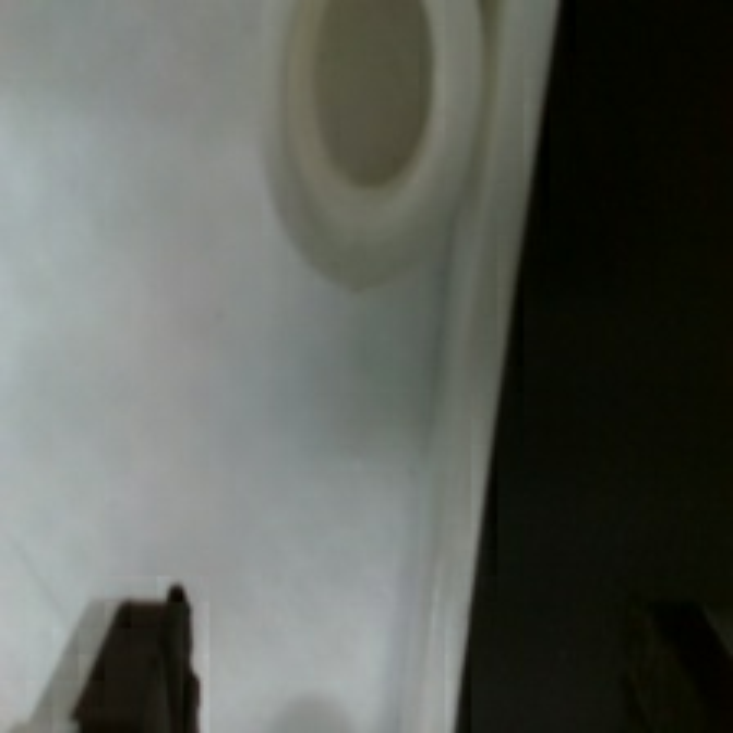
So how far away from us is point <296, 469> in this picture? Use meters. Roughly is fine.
0.12 m
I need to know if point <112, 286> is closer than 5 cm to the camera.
No
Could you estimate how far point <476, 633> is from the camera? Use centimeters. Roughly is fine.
13 cm
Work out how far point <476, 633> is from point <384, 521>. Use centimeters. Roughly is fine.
3 cm
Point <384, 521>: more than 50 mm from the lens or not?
Yes
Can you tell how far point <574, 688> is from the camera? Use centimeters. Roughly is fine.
13 cm
